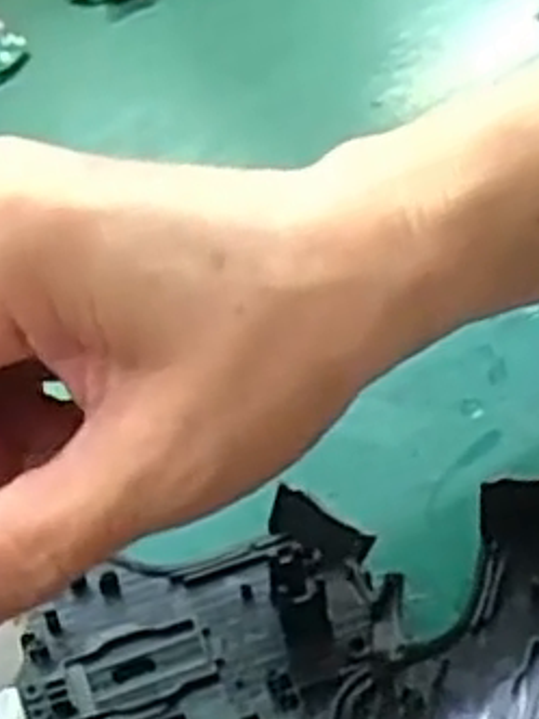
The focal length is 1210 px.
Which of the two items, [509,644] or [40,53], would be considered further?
[40,53]

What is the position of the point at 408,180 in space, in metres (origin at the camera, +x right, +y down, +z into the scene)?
(0.026, -0.034, 0.237)

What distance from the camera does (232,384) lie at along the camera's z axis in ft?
0.693

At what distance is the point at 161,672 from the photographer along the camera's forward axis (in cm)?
28.2

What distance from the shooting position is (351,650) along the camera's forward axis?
0.281m

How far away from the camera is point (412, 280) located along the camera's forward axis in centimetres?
23.0

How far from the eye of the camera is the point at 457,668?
0.912 feet

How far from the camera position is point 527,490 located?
30.5cm

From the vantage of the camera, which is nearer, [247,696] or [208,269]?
[208,269]

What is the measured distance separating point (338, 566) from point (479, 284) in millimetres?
89

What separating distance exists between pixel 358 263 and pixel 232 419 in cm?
3.7

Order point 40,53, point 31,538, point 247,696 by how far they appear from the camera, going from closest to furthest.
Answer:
point 31,538 → point 247,696 → point 40,53

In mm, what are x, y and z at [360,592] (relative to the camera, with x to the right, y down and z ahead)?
(22, 57, 293)

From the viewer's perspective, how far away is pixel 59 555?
0.207 m

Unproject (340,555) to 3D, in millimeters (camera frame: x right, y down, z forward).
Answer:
(18, 49, 299)

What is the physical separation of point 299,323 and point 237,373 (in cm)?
1.5

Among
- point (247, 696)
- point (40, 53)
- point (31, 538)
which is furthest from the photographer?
point (40, 53)

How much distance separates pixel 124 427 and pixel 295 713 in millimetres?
99

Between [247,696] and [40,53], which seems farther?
[40,53]

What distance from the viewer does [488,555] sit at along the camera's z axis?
30.0cm

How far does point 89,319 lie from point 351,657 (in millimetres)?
116

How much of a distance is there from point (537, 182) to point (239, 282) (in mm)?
66

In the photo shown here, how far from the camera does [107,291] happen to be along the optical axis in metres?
0.206
